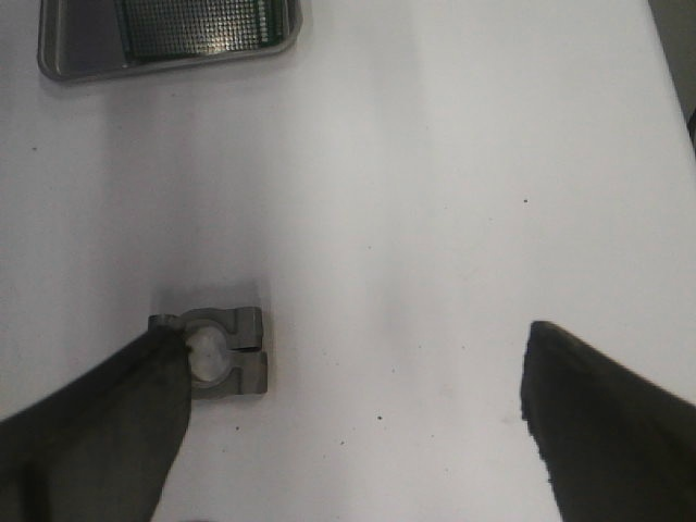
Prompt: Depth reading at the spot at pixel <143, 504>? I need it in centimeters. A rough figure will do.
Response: 9

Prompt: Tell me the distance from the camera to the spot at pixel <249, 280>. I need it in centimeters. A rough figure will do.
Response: 26

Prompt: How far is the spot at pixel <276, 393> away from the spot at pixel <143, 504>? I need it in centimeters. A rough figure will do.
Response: 16

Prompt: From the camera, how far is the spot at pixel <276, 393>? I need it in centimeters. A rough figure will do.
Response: 25

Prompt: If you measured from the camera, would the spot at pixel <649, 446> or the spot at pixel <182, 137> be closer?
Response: spot at pixel <649, 446>

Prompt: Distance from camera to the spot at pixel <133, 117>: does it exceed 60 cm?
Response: no

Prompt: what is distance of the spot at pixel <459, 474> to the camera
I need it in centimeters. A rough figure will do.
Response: 23

